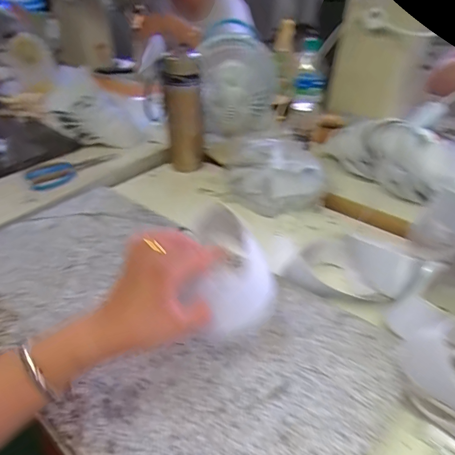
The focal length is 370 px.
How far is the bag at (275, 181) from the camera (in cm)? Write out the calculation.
Edges: (226, 179), (326, 179)
Real size ≈ 18.5 cm
Apparent size = 326 − 226 = 100 px
Depth = focal length × real size ÷ apparent size = 370 × 18.5 ÷ 100 = 68.5 cm
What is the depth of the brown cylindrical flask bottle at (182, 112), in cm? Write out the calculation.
Edges: (178, 53), (189, 172)
Real size ≈ 25.3 cm
Apparent size = √((189 − 178)² + (172 − 53)²) = 120 px
Depth = focal length × real size ÷ apparent size = 370 × 25.3 ÷ 120 = 78.0 cm
